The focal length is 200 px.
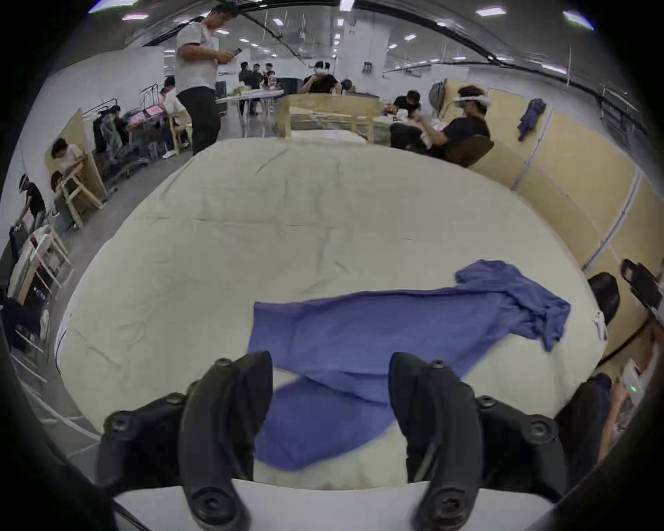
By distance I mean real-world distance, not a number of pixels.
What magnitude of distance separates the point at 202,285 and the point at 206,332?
0.269 feet

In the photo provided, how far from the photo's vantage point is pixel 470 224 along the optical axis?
0.463m

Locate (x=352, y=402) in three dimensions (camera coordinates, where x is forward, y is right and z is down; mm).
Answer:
(188, 23, 154)

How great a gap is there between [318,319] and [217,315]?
144 millimetres

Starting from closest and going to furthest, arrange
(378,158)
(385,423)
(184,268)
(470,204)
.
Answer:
(385,423) → (184,268) → (470,204) → (378,158)

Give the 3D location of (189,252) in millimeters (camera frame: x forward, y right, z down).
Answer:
(303, -264, -26)

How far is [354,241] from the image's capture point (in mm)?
360

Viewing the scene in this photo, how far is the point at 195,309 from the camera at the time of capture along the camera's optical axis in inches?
9.46

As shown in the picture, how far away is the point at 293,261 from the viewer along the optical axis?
316 mm

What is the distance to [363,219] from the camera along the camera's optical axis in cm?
40.9

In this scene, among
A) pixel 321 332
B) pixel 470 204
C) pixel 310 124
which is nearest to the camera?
pixel 321 332

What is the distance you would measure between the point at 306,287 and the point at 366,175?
0.436 meters

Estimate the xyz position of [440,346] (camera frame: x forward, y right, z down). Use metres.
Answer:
(0.232, 0.150, 0.111)

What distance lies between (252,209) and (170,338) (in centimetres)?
30.0

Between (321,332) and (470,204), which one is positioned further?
(470,204)

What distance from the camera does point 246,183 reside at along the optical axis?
468mm

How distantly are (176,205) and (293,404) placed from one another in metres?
0.518

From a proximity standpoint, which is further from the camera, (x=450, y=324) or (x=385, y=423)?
(x=450, y=324)

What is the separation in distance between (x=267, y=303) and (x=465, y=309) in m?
0.317

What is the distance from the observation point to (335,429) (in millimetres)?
166

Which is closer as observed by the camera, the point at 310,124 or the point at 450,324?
the point at 450,324

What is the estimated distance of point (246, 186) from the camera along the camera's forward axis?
1.506 feet

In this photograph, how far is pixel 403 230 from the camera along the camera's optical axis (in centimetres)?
40.1
